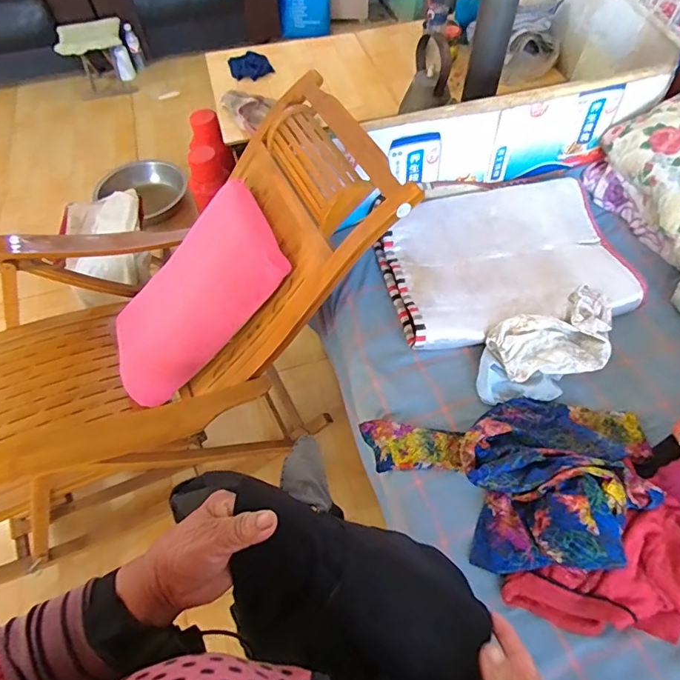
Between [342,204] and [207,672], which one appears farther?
[342,204]

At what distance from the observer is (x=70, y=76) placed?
233.2 cm

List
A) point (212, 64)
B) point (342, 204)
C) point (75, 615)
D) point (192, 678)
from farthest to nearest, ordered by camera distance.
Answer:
point (212, 64) > point (342, 204) > point (75, 615) > point (192, 678)

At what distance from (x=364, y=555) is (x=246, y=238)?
2.282 feet

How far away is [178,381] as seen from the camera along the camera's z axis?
1.084 m

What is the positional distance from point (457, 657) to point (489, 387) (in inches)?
21.18

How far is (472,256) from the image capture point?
105.5cm

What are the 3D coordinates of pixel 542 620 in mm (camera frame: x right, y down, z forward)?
(309, 427, 713)

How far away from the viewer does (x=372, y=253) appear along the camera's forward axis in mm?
1061

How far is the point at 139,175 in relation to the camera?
1883mm

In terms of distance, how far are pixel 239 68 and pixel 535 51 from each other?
101.3 centimetres

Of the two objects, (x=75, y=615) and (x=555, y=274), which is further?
(x=555, y=274)

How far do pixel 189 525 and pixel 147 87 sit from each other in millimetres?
2588

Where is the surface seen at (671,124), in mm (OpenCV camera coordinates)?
(732, -476, 1027)

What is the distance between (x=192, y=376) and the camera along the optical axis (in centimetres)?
109.1

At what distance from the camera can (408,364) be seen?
95.2 centimetres

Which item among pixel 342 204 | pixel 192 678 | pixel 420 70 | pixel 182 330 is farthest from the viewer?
pixel 420 70

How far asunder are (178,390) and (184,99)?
1.926 metres

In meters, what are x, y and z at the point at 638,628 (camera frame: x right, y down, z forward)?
(0.450, 0.435, 0.705)

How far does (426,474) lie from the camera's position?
0.846 meters

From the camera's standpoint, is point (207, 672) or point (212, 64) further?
point (212, 64)

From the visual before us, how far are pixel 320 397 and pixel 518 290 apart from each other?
2.395ft

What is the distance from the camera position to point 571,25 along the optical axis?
1.519 metres
